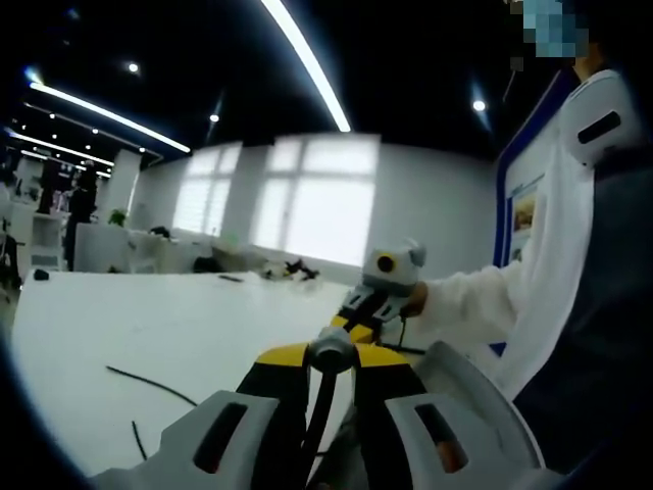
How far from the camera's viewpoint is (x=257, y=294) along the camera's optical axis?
1196 mm

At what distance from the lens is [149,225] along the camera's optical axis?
378.1 centimetres

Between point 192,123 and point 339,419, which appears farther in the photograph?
point 192,123

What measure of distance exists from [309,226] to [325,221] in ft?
0.744

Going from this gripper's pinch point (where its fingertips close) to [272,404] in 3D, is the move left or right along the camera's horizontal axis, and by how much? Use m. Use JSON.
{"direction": "left", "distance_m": 0.022}

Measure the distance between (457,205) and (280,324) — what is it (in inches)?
97.85

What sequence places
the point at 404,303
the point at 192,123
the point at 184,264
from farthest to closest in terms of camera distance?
the point at 192,123
the point at 184,264
the point at 404,303

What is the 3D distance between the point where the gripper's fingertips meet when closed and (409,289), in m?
0.194

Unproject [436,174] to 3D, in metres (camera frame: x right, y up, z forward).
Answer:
(1.361, 0.930, 2.422)

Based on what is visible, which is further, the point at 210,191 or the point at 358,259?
the point at 210,191

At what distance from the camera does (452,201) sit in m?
2.351

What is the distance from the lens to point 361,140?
2.692 m

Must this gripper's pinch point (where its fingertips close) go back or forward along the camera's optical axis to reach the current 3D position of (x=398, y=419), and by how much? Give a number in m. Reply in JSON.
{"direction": "back", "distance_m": 0.068}

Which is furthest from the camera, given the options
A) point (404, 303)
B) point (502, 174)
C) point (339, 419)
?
point (502, 174)

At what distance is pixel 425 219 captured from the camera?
2429 mm

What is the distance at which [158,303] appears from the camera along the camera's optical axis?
0.625 metres

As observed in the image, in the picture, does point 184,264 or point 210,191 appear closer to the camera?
point 184,264

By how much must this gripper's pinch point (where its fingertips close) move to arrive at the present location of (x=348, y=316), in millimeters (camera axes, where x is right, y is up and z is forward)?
(20, -30, 145)

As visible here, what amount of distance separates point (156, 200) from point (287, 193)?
11.736 ft

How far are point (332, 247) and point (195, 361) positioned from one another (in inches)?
92.42

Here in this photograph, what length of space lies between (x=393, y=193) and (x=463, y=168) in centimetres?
106.6

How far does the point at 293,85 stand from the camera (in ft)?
7.152

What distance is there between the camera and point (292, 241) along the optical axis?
9.318 feet

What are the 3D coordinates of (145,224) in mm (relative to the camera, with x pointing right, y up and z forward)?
(-4513, 553, 3839)

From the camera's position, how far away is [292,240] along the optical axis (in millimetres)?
2841

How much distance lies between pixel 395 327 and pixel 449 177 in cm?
274.6

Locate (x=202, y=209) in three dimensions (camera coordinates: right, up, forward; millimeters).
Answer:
(-2251, 652, 3315)
